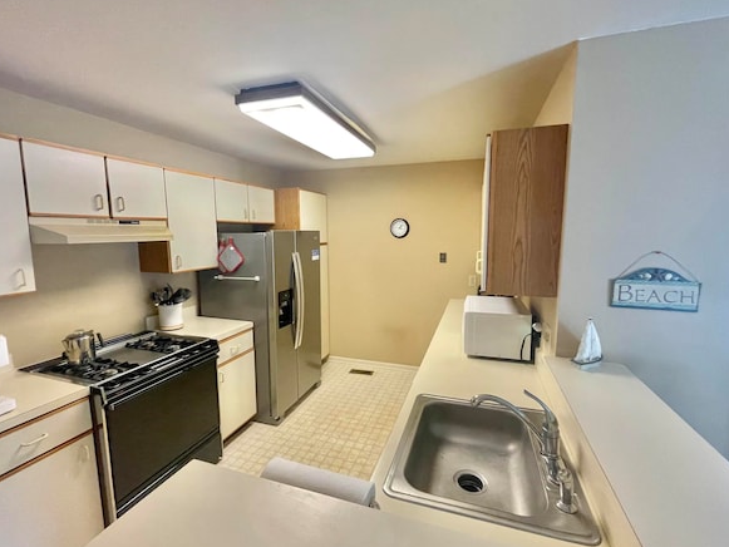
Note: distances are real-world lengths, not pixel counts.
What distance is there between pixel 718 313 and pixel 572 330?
1.69 feet

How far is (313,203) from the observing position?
3668 millimetres

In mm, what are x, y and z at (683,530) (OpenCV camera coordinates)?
(656, 527, 650)

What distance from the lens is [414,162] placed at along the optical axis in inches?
141

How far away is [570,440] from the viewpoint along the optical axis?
1.11 meters

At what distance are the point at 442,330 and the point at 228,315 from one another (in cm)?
186

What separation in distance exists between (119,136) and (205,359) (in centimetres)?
166

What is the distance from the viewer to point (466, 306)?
206 cm

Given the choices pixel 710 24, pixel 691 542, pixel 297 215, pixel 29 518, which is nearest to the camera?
pixel 691 542

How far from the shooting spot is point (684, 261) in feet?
4.16

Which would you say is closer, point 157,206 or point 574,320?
point 574,320

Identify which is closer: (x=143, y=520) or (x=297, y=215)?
(x=143, y=520)

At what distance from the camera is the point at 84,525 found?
5.34ft

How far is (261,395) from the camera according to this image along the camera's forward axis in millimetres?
2890

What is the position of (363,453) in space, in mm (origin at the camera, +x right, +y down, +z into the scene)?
(-3, 1392, 2492)

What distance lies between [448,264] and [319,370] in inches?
74.0

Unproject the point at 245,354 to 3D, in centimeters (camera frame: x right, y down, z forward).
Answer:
(-100, 68, 273)

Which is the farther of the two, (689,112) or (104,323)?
(104,323)

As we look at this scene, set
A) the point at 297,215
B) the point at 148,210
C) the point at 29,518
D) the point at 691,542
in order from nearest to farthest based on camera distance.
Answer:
the point at 691,542 < the point at 29,518 < the point at 148,210 < the point at 297,215

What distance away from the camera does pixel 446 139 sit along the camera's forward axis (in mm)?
2672

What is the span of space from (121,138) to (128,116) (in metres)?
0.23

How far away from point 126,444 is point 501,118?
297 cm

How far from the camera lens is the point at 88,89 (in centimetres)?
173
